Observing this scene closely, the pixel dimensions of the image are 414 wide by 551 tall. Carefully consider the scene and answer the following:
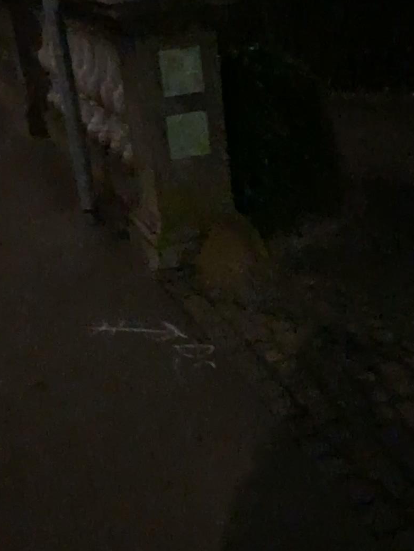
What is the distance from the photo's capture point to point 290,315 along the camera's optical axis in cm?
307

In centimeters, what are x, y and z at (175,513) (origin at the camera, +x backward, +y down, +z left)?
(-205, 58, 8)

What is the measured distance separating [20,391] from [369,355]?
44.9 inches

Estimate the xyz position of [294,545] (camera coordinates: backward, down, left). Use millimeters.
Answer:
(-1907, 618, -200)

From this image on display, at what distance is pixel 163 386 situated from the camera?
2630 millimetres

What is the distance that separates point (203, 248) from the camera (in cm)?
344

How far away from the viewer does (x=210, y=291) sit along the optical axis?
3.27 metres

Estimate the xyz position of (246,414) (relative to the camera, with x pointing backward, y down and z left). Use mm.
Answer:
(-2443, 406, -116)

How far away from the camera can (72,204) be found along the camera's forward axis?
4.43 m

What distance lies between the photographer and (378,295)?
3.28 meters

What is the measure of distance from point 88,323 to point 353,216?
1.91 m

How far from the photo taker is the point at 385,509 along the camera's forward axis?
6.55ft

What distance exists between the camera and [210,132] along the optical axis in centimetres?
341

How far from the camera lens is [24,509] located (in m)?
2.14
